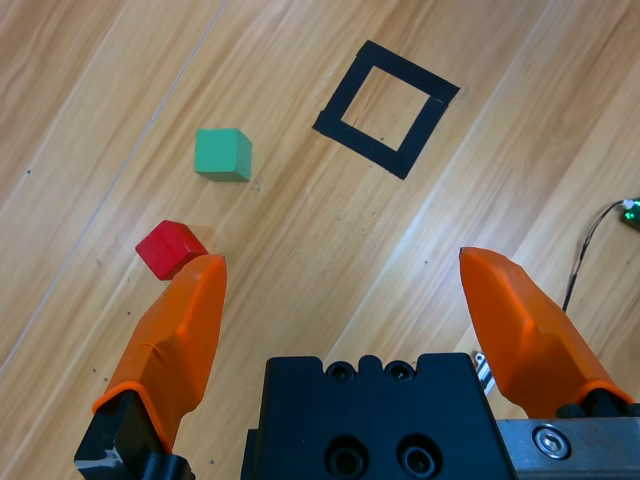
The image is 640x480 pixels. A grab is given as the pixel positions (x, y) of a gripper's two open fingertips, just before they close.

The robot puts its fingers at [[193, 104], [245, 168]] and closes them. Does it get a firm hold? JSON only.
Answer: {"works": false, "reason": "finger_hits_object"}

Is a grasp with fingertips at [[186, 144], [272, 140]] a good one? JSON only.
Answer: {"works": true}

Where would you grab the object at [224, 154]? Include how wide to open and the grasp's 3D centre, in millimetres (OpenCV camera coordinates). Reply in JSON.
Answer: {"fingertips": [[189, 168], [268, 156]], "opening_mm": 81, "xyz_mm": [-89, -78, 384]}

